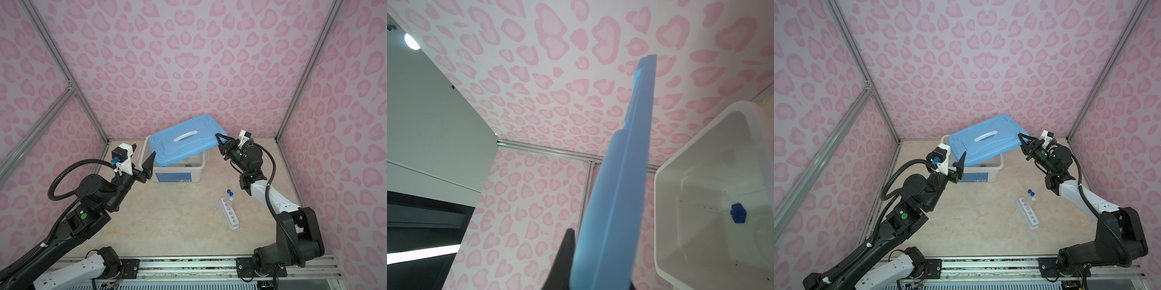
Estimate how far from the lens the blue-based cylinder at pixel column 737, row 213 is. 36.0 cm
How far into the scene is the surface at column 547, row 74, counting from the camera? 49.3 cm
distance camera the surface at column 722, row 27 28.8 cm
